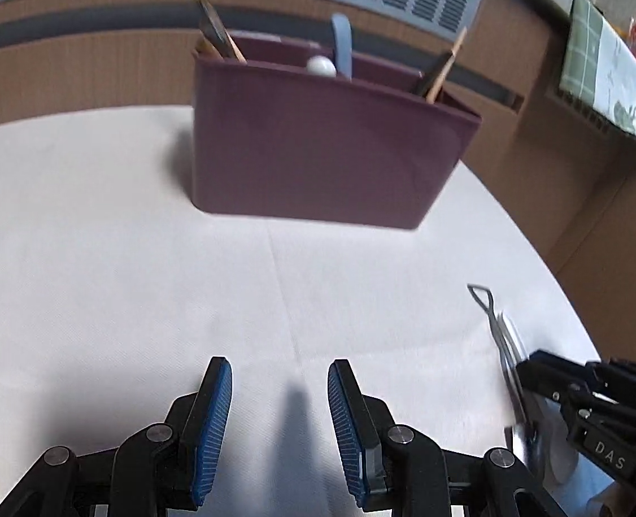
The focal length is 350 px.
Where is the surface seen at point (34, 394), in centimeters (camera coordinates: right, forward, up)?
(-12.6, 10.8, -6.0)

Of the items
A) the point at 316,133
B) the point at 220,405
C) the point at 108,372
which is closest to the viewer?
the point at 220,405

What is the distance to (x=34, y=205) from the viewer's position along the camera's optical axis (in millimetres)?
182

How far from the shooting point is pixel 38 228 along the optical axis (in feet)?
0.560

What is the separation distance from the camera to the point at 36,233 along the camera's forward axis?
0.168 metres

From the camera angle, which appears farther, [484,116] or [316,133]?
[484,116]

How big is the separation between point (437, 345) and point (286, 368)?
3.73 inches

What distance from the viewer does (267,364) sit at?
160mm

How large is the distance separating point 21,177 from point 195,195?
15.6cm

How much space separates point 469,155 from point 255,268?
41.8 cm

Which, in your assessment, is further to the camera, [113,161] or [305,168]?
[113,161]

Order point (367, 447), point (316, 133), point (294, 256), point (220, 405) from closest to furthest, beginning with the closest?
point (367, 447), point (220, 405), point (316, 133), point (294, 256)

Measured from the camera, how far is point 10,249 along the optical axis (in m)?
0.153

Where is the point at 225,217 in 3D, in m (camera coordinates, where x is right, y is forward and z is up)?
(-0.061, 0.224, 0.028)

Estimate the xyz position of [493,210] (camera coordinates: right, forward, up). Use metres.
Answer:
(0.199, 0.356, 0.055)

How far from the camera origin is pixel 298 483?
123mm

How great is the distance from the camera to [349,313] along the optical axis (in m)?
0.196

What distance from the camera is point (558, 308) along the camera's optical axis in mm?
268

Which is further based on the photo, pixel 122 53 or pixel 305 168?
pixel 122 53

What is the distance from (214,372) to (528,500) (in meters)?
0.100

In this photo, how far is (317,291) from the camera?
7.90 inches

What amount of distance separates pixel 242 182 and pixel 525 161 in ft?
1.728
